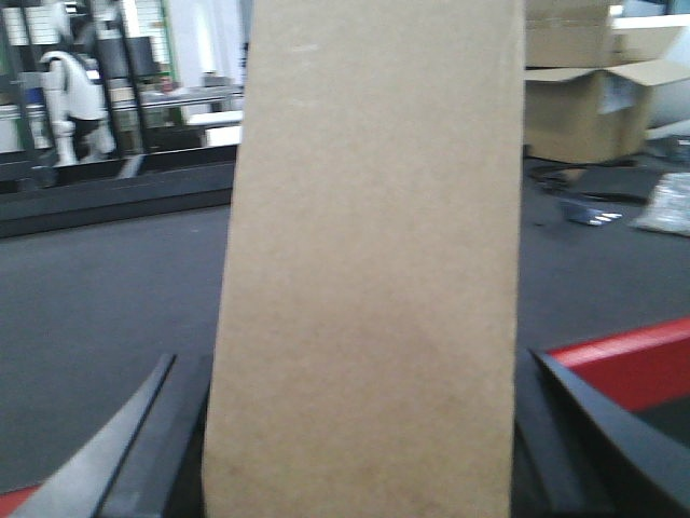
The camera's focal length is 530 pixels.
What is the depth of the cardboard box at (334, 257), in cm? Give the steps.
Physical size ≈ 4.9 cm
Endpoints: (226, 254), (517, 264)
Size in the image = √((517 - 226)² + (264 - 254)²) = 291 px
Distance from the camera = focal length × physical size / size in the image = 530 × 4.9 / 291 = 8.9 cm
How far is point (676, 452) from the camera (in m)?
0.072
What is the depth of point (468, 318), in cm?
8.6
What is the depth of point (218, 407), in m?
0.087
